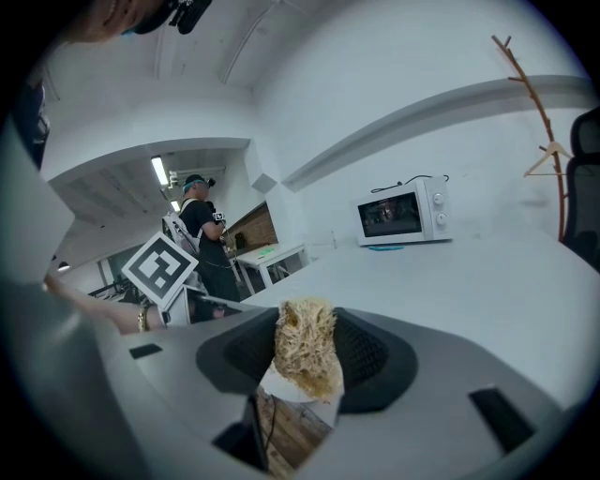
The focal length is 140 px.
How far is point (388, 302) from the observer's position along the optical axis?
26.6 centimetres

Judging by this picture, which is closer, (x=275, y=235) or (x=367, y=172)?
(x=367, y=172)

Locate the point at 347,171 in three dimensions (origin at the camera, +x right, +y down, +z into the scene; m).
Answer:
(0.377, -0.587, 1.124)

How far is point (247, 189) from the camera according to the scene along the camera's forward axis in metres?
2.41

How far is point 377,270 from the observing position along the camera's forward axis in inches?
16.82

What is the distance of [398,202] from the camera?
51.0 centimetres

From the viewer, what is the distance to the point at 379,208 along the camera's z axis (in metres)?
0.58

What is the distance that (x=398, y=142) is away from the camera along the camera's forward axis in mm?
755

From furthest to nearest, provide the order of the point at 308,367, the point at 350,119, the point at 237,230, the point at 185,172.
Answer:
the point at 237,230, the point at 185,172, the point at 350,119, the point at 308,367

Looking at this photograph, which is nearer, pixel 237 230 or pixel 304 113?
pixel 304 113

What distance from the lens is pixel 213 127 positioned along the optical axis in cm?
118.1

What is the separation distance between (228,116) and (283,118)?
72.5cm

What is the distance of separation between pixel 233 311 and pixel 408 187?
2.135ft

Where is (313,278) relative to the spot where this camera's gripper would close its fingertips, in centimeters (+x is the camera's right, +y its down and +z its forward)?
(4.5, 9.8, 41.3)

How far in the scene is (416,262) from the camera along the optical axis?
37.8 cm

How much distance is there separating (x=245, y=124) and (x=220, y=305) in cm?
209.1

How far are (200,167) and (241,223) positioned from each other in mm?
1960

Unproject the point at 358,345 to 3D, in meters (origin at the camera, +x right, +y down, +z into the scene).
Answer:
(0.034, 0.065, 0.071)

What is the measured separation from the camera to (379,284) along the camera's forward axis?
13.63 inches

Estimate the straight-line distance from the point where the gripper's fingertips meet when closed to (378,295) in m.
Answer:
0.28

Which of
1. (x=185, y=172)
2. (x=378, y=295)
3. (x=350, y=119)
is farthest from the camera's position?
(x=185, y=172)

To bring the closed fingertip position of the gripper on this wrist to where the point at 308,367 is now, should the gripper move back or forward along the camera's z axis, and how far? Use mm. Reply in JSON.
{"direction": "back", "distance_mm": 22}

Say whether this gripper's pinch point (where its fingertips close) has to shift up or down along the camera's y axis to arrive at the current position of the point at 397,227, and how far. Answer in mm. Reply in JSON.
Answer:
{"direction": "up", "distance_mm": 103}

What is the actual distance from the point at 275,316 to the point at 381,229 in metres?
0.64

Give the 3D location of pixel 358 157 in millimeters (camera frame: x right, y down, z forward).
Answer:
(444, -663, 1009)

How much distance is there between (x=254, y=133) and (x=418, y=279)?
6.619 ft

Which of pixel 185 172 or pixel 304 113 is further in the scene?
pixel 185 172
